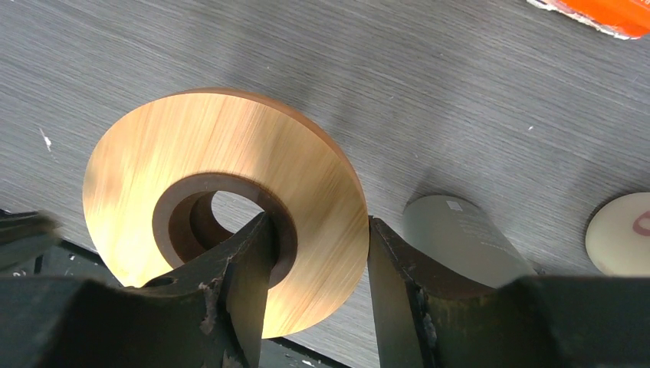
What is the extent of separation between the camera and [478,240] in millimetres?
201

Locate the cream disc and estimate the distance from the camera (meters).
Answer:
(620, 229), 0.243 meters

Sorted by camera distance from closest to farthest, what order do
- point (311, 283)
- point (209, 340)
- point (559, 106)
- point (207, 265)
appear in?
1. point (209, 340)
2. point (207, 265)
3. point (311, 283)
4. point (559, 106)

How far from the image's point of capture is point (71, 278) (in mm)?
35

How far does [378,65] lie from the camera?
0.267 metres

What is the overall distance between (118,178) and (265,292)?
0.072 m

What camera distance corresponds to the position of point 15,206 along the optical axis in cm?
35.7

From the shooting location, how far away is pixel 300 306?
0.491 ft

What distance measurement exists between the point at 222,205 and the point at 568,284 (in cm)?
31.4

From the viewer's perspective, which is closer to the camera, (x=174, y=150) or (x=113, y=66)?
(x=174, y=150)

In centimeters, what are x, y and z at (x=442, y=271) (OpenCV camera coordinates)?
(3.0, 2.2, 8.5)

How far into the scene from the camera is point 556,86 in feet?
0.830

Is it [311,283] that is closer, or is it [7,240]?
[7,240]

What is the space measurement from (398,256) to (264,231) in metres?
0.051

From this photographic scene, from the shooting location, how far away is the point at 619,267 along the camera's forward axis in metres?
0.237

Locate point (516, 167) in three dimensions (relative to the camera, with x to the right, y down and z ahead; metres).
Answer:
(0.157, -0.015, 0.274)

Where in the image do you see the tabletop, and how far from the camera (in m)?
[460, 99], 0.265 m

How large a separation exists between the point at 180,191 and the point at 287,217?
42 millimetres

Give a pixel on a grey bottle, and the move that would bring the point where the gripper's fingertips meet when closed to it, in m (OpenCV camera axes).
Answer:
(460, 238), offset (0.086, 0.016, 0.056)

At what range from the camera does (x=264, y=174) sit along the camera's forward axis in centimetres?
12.3

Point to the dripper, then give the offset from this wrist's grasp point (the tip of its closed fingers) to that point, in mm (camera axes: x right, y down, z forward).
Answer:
[192, 153], offset (-46, -28, -28)
